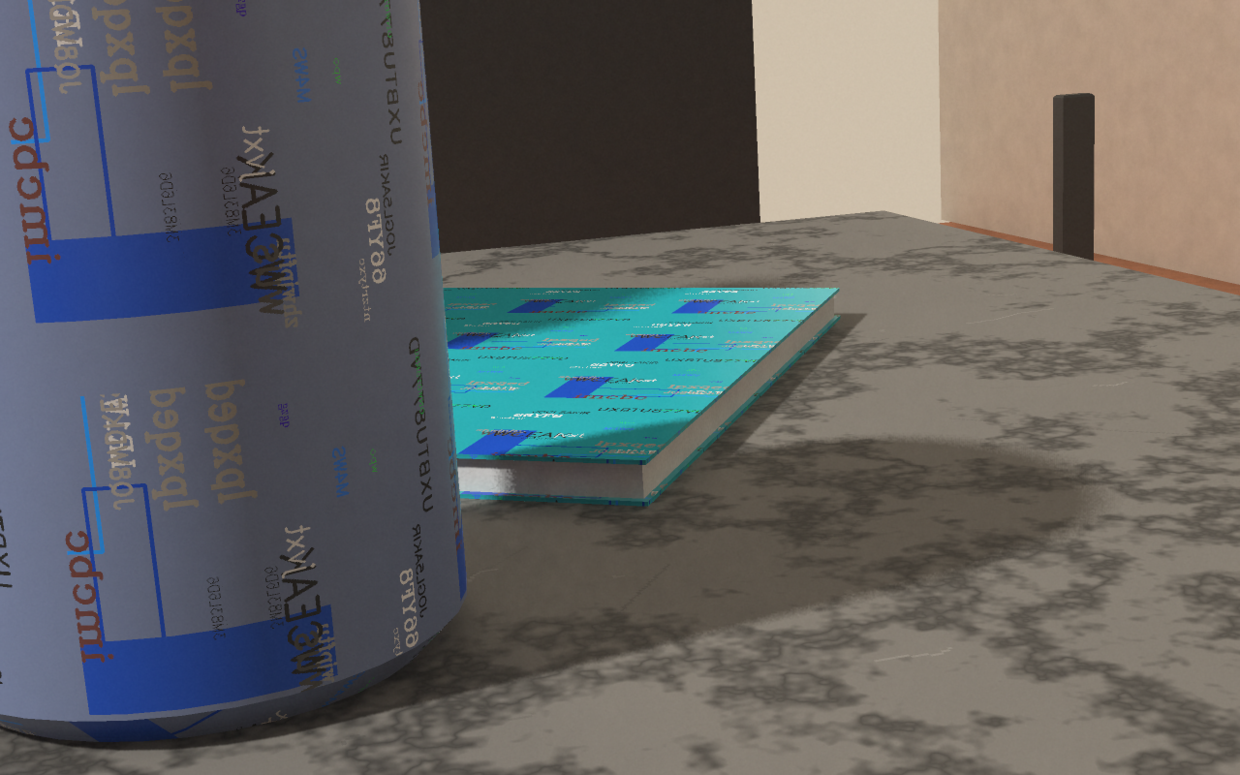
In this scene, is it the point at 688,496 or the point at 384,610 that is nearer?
the point at 384,610

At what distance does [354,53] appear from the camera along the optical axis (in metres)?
0.24

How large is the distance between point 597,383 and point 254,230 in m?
0.19

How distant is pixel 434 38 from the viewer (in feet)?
2.95

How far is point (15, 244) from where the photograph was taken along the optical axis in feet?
0.74

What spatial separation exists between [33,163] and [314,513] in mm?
62

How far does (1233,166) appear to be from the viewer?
405.0 centimetres

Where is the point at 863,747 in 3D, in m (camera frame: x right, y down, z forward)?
(0.034, 0.050, 0.233)

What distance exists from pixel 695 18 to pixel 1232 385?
1.857 ft

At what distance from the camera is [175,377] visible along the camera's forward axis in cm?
23.2

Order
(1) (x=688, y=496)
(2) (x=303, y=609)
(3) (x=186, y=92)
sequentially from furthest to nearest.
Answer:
(1) (x=688, y=496)
(2) (x=303, y=609)
(3) (x=186, y=92)

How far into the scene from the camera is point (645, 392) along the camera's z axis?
406 millimetres

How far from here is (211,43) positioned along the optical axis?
0.23 meters

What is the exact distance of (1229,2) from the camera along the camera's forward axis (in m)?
3.99

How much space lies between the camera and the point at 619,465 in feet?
1.15

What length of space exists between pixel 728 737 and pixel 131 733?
3.42 inches

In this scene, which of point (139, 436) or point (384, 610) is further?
point (384, 610)

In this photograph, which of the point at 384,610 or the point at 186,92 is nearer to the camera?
the point at 186,92

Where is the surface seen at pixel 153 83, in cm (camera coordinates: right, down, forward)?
(-6.2, -4.0, 22.4)

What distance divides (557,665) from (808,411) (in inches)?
6.54

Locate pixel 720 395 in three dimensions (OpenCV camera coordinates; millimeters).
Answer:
(24, 2, 401)

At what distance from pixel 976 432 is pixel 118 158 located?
0.23m

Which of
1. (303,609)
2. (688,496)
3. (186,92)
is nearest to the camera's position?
(186,92)
